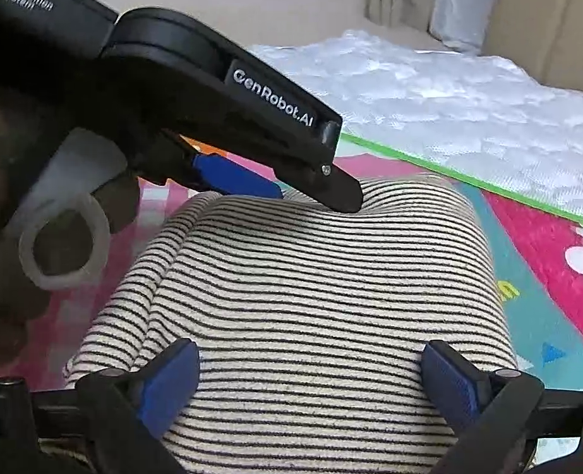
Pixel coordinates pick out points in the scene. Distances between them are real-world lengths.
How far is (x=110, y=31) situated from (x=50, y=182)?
0.164 feet

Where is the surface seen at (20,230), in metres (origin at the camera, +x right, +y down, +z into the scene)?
(-0.081, -0.002, 0.125)

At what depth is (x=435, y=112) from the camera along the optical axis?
1.611 ft

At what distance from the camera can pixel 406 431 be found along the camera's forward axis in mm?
116

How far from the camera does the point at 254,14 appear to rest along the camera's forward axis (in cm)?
140.3

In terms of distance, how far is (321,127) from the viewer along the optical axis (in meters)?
0.163

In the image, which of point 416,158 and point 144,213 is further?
point 416,158

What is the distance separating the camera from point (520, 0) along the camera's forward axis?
710 mm

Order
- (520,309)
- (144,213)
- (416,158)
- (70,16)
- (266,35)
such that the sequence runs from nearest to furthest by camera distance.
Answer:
1. (70,16)
2. (520,309)
3. (144,213)
4. (416,158)
5. (266,35)

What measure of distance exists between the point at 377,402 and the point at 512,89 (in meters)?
0.625

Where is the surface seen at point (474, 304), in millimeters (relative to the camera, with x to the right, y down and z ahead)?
(62, 23, 150)

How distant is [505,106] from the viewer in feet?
1.791

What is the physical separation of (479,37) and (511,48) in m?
0.662

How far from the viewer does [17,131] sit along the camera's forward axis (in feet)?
0.398

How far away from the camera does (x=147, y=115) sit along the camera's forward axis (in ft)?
0.500

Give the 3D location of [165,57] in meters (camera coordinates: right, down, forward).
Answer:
(-0.036, -0.050, 0.123)

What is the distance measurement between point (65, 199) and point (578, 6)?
0.801 meters

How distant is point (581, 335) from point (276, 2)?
1.446 meters

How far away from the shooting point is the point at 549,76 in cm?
68.7

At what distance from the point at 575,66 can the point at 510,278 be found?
579mm

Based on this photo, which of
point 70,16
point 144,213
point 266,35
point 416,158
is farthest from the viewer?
point 266,35

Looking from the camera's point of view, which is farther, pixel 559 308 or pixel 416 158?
pixel 416 158

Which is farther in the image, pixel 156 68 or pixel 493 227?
pixel 493 227
